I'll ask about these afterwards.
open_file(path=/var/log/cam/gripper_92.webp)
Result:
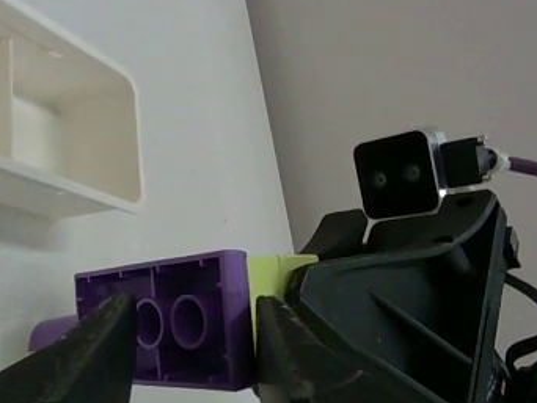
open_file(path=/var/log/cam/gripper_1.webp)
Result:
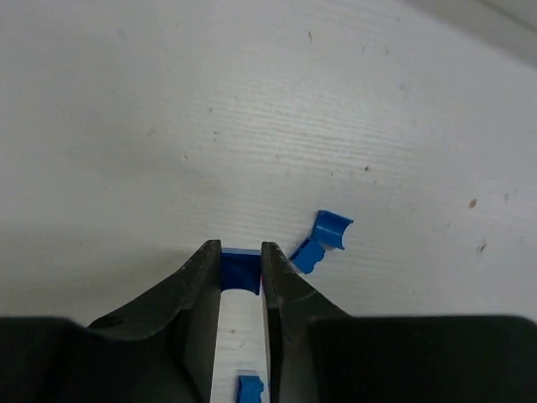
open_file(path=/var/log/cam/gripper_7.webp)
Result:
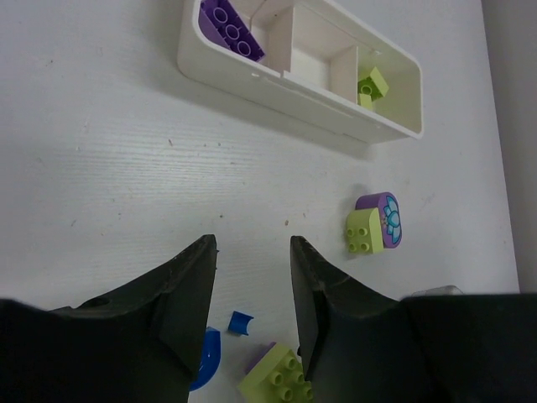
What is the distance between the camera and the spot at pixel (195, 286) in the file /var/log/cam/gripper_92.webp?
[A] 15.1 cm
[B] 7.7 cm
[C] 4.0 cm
A

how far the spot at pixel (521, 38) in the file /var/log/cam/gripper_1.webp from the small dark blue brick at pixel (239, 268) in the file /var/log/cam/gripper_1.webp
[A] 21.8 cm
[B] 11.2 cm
A

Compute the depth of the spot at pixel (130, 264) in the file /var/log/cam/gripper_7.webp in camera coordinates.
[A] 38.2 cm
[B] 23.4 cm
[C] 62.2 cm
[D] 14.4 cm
B

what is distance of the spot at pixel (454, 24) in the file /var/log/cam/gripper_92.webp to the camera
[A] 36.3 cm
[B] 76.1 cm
B

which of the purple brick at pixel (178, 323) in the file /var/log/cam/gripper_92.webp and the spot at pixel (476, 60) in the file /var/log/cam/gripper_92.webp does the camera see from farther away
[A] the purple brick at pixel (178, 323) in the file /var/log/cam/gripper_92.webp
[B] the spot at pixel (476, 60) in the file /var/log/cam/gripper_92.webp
B

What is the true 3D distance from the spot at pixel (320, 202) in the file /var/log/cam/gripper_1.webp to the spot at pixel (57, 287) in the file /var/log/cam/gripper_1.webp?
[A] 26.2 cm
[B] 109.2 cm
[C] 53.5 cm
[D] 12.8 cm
D

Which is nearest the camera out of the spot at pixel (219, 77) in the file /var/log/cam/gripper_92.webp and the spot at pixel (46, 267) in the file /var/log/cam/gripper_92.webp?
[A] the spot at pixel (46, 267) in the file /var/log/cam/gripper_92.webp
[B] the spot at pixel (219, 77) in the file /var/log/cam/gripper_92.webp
A

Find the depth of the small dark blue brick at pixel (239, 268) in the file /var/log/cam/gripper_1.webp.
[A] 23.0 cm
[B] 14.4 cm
B

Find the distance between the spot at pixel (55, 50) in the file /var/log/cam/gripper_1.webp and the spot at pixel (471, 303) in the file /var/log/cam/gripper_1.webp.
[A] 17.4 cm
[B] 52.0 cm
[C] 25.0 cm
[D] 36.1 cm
C

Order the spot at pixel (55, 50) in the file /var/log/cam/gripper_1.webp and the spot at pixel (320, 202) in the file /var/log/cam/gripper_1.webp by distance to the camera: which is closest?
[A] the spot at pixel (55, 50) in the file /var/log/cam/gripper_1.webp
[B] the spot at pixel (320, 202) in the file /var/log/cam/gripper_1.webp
A

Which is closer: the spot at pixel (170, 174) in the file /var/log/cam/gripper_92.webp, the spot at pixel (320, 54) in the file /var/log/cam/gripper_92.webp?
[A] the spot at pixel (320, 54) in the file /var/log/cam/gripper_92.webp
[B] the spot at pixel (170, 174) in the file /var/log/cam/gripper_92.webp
B

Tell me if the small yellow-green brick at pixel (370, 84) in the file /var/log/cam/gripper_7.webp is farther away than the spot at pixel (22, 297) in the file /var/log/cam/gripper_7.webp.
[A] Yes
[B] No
A

